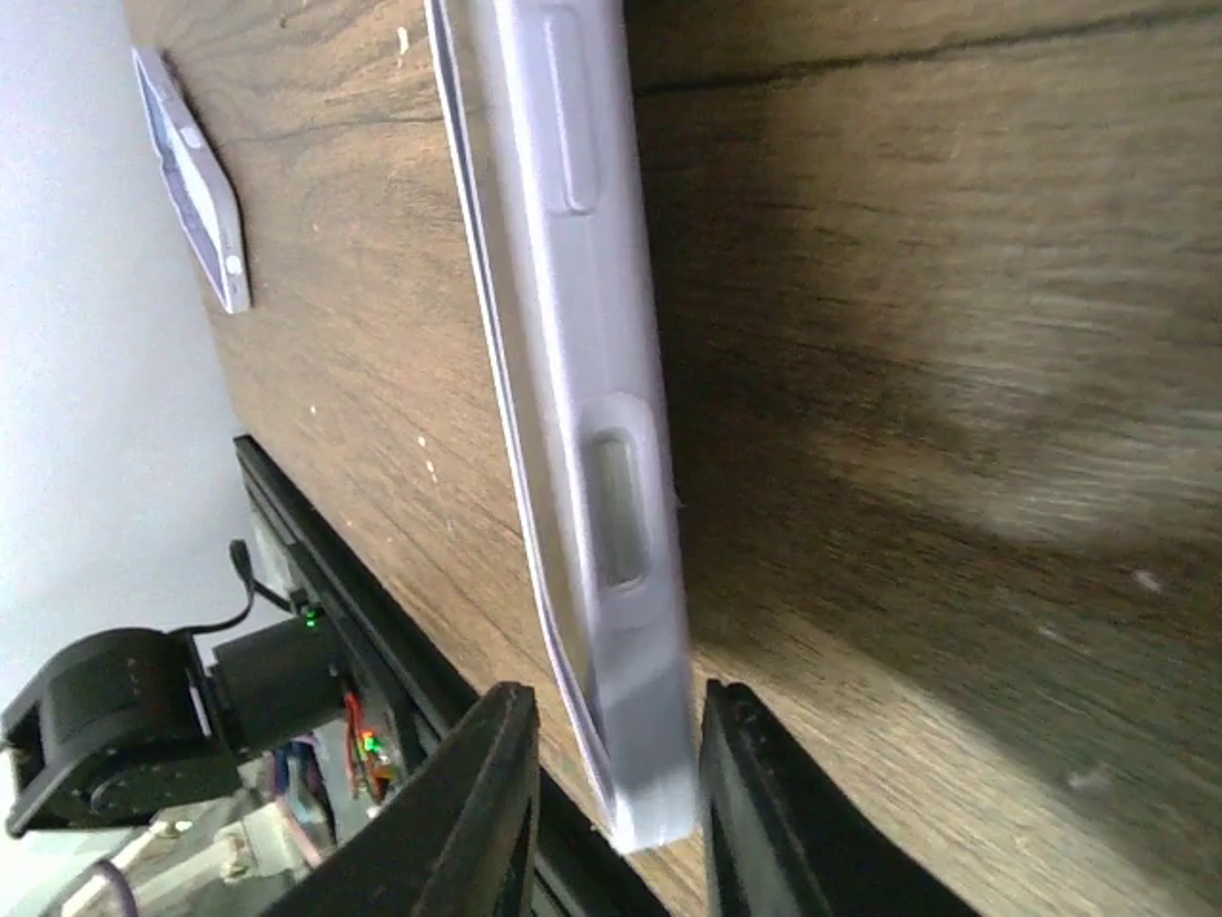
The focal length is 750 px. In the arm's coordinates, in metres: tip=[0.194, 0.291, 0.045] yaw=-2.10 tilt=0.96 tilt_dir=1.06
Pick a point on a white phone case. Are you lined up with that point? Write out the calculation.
White phone case: pixel (531, 71)
Spot straight below the gripper: (624, 724)
Offset right in the picture ≈ -0.016 m
Offset up in the picture ≈ 0.075 m
Picture right, in the arm's axes = (cos(yaw), sin(yaw)) = (cos(-2.10), sin(-2.10)) = (-0.505, -0.863)
Picture up, in the arm's axes = (-sin(yaw), cos(yaw)) = (0.863, -0.505)
Move = offset right × picture right + offset up × picture up = -0.016 × (-0.505, -0.863) + 0.075 × (0.863, -0.505) = (0.073, -0.024) m
New position = tip + move = (0.194, 0.291) + (0.073, -0.024) = (0.267, 0.267) m
Distance to move = √(0.073² + (-0.024)²) = 0.077 m
Lined up (within 0.02 m)? 0.077 ≥ 0.02, so no
